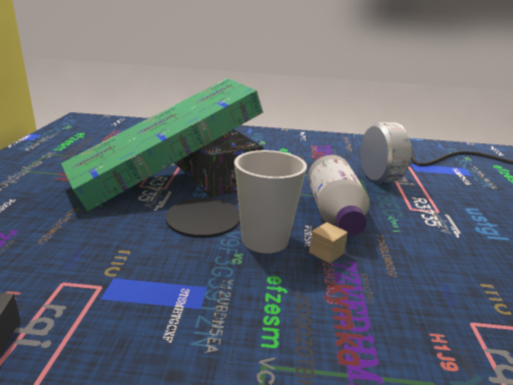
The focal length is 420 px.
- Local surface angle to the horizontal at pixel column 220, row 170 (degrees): 90 degrees
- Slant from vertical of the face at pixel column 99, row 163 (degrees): 68 degrees
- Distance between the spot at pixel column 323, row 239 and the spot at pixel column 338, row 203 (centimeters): 5.3 cm
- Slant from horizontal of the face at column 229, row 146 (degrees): 1 degree
